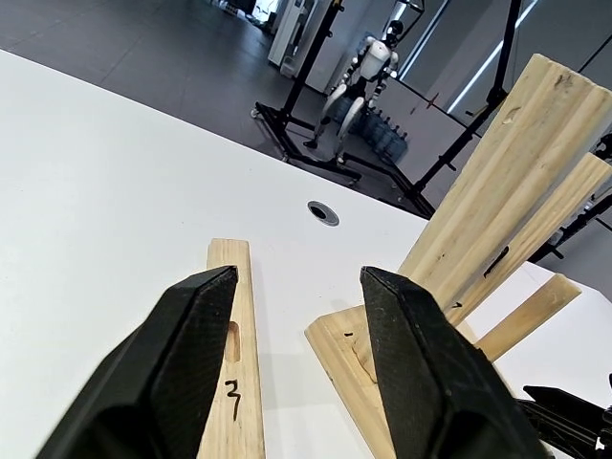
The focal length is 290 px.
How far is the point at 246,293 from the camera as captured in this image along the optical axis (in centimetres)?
23.8

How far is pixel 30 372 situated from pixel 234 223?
21.3 cm

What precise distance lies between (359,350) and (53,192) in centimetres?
28.7

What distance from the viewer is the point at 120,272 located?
8.66 inches

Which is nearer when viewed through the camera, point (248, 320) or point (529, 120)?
point (529, 120)

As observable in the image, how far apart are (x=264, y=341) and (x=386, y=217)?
0.412 m

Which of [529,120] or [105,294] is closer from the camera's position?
[529,120]

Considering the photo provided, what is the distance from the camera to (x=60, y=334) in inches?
6.83

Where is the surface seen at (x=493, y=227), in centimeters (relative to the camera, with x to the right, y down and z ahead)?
(9.1, -1.1, 14.0)

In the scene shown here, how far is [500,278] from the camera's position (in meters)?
0.264

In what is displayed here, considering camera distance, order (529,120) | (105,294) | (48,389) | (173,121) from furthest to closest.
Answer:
(173,121)
(105,294)
(48,389)
(529,120)

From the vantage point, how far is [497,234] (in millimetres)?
141

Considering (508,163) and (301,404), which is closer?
(508,163)

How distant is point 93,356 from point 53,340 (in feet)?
0.078

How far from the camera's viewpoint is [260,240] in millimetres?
333

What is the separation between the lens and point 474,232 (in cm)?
14.7

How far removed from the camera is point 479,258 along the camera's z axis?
0.488 ft

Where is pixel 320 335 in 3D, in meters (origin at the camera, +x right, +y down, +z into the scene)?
(0.013, 0.074, 0.253)

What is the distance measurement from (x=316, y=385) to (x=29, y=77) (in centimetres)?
45.8

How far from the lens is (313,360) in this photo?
0.831 feet

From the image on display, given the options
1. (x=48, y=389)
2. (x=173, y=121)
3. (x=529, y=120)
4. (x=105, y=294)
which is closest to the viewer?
(x=529, y=120)

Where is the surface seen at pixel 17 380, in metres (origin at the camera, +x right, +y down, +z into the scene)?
(-0.151, 0.068, 0.149)

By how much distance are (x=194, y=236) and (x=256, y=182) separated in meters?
0.165
